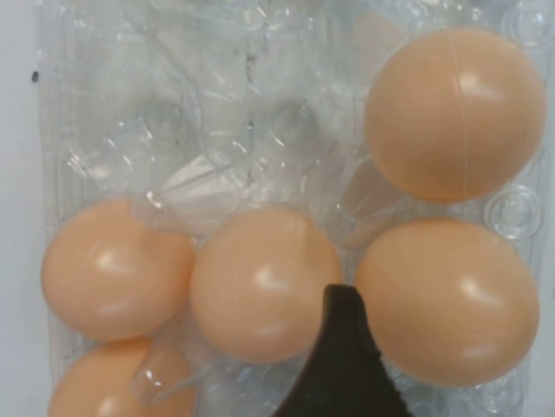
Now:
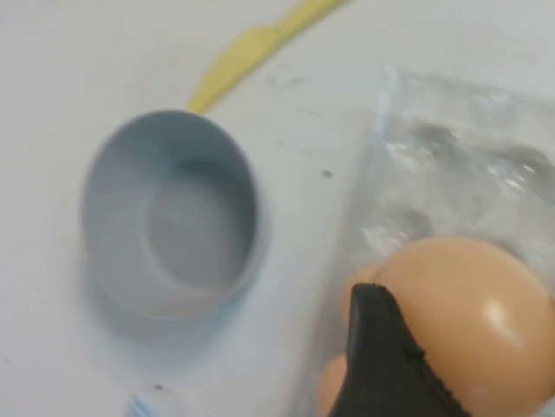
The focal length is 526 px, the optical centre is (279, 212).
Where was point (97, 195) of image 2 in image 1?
out of view
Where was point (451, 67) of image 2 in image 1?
out of view
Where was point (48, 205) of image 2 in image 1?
out of view
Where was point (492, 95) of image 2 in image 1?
out of view
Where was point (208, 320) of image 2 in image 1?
out of view
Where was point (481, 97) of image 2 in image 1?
out of view
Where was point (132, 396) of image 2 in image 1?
out of view
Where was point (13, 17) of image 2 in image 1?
out of view
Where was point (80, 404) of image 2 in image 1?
out of view
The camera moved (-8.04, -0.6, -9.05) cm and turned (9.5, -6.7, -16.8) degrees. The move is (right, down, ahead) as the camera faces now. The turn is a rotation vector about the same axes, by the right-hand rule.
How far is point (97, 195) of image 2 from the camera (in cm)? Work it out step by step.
Same point in image 1: out of view, so can't triangulate
Estimated depth: about 34.0 cm
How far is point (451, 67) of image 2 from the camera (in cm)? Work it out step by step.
Same point in image 1: out of view, so can't triangulate
Estimated depth: about 29.9 cm
